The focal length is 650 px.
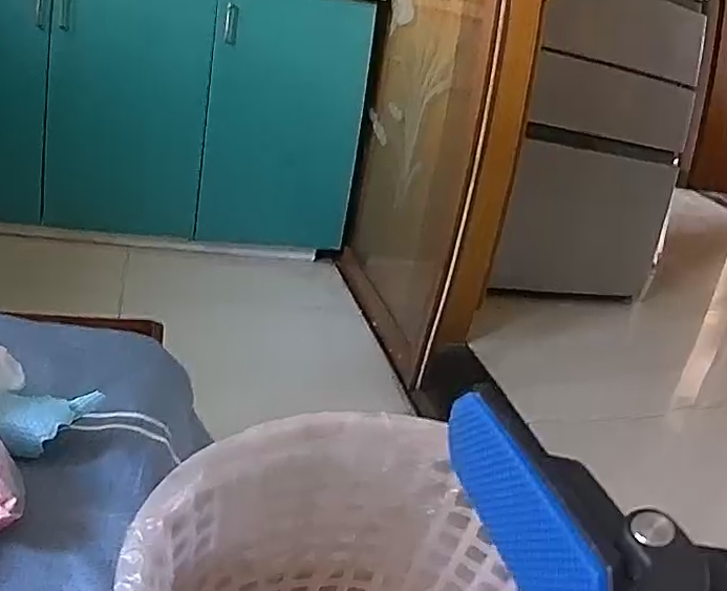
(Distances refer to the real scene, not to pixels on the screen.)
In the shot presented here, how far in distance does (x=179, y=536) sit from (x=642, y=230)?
196.7cm

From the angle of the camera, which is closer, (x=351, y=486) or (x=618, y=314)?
(x=351, y=486)

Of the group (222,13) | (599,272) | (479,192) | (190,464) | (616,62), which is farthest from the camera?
(599,272)

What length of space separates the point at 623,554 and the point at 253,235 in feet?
5.781

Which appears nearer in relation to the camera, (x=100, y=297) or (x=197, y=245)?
(x=100, y=297)

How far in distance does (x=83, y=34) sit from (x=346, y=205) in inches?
34.02

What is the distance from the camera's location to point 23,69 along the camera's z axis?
1.396 metres

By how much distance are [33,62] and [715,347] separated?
7.304 ft

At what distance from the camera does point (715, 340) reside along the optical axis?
198.2 centimetres

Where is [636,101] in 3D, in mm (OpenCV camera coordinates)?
(844, -530, 1751)

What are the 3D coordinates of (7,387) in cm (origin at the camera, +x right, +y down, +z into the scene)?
(-22.1, 6.5, 36.3)

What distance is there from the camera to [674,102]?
70.63 inches

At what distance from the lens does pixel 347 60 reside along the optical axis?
5.398ft

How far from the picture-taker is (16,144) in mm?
1476

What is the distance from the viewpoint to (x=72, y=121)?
149.7 cm

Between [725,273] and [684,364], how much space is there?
121.1 centimetres

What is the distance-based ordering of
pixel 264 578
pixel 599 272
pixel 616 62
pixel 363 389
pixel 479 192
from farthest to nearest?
1. pixel 599 272
2. pixel 616 62
3. pixel 363 389
4. pixel 479 192
5. pixel 264 578

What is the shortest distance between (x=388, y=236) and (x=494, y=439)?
1481 mm

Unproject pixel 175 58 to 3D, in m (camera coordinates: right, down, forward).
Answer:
(-0.461, -0.601, 1.506)

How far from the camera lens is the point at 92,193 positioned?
5.263 ft

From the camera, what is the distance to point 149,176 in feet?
5.347

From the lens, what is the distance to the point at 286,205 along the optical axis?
1.782 m
